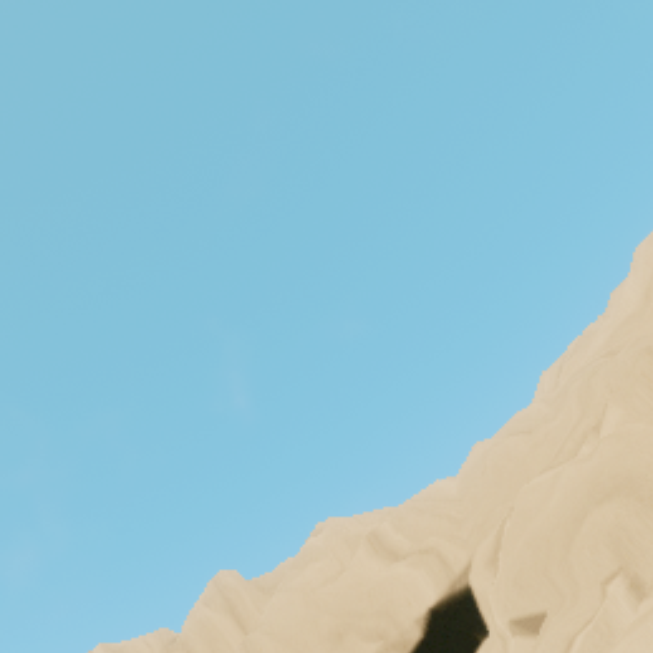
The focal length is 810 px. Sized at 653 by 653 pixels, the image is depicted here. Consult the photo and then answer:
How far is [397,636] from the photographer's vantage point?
56.2 feet

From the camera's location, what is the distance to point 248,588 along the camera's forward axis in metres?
26.1

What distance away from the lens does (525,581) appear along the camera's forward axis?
14.7m

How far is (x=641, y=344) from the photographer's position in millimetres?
16474

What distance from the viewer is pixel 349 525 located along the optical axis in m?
21.8

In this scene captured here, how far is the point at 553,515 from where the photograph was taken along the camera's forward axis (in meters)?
14.7

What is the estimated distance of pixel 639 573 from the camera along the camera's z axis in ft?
40.0

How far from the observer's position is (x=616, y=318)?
21.7m

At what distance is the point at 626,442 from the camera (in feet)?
46.7
